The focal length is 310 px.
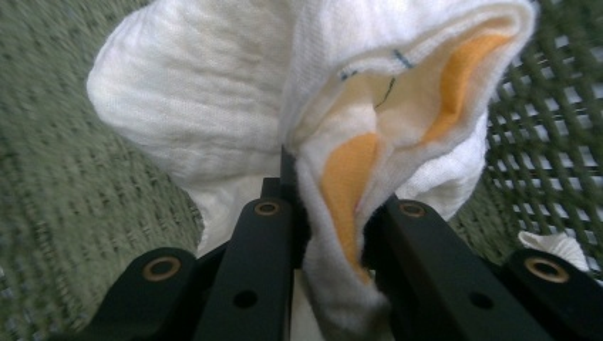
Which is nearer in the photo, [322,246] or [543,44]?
[322,246]

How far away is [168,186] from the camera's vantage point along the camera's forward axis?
171mm

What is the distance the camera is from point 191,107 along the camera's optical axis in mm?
101

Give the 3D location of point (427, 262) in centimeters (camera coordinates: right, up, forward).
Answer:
(2.5, -1.8, 6.0)

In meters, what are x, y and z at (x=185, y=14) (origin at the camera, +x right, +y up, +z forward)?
(-0.034, 0.046, 0.091)

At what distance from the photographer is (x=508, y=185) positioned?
0.567 ft

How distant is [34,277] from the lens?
0.503 feet

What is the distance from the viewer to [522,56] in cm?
13.5

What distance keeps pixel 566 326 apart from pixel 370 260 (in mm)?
42

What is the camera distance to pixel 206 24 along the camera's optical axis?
9.2 centimetres

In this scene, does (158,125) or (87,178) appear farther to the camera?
(87,178)

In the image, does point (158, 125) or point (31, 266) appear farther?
point (31, 266)

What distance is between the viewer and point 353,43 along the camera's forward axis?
73 millimetres

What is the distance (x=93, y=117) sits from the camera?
17.0cm

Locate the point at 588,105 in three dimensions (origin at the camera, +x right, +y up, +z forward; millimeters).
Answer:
(112, 25, 119)

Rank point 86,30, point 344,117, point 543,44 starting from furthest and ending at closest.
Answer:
point 86,30 → point 543,44 → point 344,117

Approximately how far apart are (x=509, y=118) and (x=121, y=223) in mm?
212

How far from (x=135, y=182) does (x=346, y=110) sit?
0.449ft

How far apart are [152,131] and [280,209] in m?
0.054

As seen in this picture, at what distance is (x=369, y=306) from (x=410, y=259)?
0.018m

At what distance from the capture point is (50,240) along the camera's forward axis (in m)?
0.163

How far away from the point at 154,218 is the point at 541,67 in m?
0.200

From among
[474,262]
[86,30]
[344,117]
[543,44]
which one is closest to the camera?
[474,262]
